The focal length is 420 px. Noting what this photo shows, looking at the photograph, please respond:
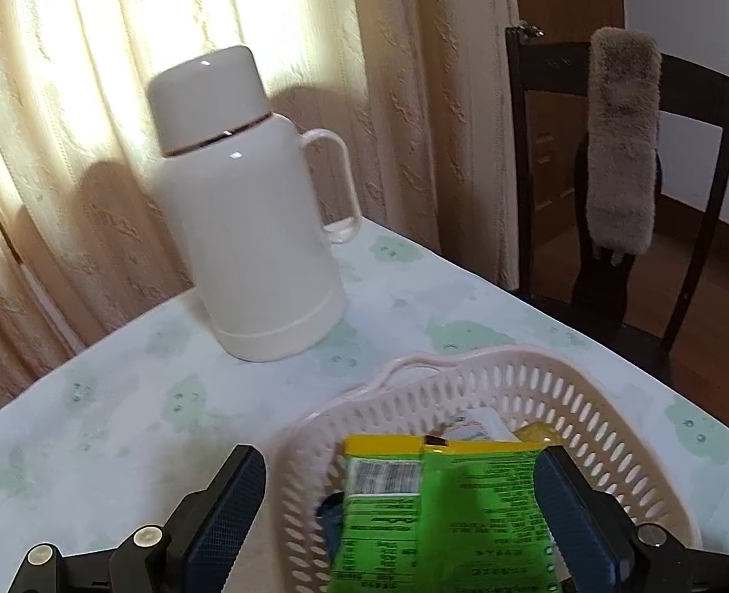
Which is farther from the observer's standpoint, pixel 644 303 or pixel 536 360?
pixel 644 303

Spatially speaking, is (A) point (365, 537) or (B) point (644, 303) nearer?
(A) point (365, 537)

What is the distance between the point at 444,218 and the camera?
123.8cm

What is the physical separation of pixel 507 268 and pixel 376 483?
114.2cm

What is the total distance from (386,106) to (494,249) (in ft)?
1.71

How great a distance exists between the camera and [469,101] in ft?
3.20

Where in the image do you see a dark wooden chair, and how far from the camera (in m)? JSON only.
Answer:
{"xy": [600, 295], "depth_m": 0.707}

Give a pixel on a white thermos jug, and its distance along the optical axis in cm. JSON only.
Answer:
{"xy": [246, 205], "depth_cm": 27.7}

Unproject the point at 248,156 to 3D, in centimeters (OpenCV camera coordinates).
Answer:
(-7.9, -9.5, 26.3)

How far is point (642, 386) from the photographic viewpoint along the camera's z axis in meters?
0.24

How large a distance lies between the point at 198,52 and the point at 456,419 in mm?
799

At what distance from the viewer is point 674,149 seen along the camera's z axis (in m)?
1.52

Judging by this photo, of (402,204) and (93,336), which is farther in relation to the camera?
(402,204)

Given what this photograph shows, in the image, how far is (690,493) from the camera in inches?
6.69

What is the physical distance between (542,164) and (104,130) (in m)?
1.47

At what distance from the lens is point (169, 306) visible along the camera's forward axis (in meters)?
0.42

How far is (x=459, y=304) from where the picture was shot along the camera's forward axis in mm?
356

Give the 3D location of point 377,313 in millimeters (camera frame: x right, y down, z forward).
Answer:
(11, 15, 366)

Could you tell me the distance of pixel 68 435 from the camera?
12.29 inches

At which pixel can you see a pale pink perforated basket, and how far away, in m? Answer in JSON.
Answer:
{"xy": [619, 427], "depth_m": 0.154}
